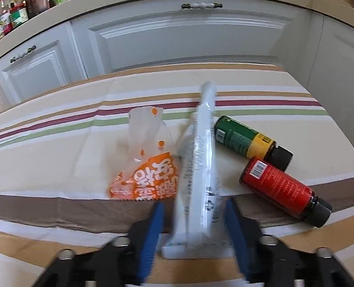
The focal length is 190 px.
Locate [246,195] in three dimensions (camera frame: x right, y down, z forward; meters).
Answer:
(0.050, 0.038, 0.129)

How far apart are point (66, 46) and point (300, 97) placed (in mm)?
625

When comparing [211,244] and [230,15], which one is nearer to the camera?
[211,244]

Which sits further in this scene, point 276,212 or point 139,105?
point 139,105

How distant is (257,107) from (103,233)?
0.198 m

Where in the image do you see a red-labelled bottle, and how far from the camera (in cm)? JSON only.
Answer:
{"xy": [281, 191], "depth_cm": 10.8}

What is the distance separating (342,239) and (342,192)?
1.76 inches

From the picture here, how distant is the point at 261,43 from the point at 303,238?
649 mm

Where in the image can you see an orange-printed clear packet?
(144,172)

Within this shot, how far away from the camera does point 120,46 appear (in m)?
0.524

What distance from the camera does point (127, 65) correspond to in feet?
1.891

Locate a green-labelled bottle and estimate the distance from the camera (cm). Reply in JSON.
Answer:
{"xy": [249, 141], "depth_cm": 14.2}

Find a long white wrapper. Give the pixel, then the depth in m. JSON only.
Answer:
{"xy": [199, 184], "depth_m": 0.108}

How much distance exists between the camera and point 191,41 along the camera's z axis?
542 mm

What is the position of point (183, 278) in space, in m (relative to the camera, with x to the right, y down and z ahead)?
(0.002, 0.081, 0.094)

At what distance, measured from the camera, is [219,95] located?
225mm

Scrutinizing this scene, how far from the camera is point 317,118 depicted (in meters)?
0.183

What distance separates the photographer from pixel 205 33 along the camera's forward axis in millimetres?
524

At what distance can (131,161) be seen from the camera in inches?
5.17

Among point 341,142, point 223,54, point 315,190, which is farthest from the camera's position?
point 223,54

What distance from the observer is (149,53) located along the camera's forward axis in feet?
1.832
